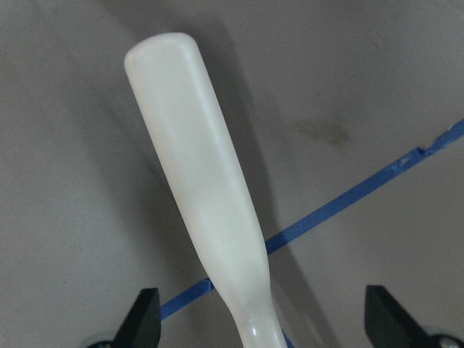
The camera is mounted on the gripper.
### Would you need to slide right to line up with the brush handle at (x=203, y=196)?
[A] Yes
[B] No
[B]

### Along the approach axis, how far is the brush handle at (x=203, y=196) ahead of the jaws?
[A] 1.8 centimetres
[B] 7.9 centimetres
[C] 3.7 centimetres
[A]

### The brush handle at (x=203, y=196): how far above or below the gripper axis, as the wrist camera sees it?
[A] 4.5 centimetres down
[B] 4.5 centimetres up
[B]

